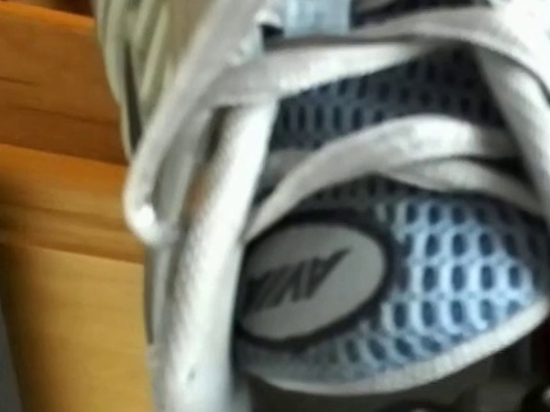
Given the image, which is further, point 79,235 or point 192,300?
point 79,235

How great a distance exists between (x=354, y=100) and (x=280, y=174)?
1.4 centimetres

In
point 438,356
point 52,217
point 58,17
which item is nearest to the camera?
point 438,356

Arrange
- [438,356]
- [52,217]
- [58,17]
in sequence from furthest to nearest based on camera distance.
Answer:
[58,17] > [52,217] > [438,356]

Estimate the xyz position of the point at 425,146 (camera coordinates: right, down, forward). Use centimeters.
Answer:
(2.0, -0.8, 12.2)

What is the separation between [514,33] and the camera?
0.118 meters

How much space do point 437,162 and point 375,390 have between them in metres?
0.033

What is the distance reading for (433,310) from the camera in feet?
0.401

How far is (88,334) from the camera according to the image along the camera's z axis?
254 millimetres

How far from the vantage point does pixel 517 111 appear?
0.119m

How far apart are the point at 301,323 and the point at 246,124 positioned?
1.11 inches

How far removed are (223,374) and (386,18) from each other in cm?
5.4

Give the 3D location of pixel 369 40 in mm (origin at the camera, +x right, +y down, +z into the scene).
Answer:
(13, -22, 124)

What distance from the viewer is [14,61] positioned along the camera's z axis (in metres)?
0.269

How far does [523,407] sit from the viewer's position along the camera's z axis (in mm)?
121

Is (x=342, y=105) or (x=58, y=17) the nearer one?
(x=342, y=105)

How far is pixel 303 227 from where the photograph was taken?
0.131m

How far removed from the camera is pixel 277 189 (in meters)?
0.128

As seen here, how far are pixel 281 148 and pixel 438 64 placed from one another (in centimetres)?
2.4

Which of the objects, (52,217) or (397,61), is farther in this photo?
(52,217)

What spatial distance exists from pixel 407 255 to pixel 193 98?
0.113 feet

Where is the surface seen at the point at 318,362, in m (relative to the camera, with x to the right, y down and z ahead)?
(0.006, 0.022, 0.129)

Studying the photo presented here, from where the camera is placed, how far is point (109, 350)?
0.256m
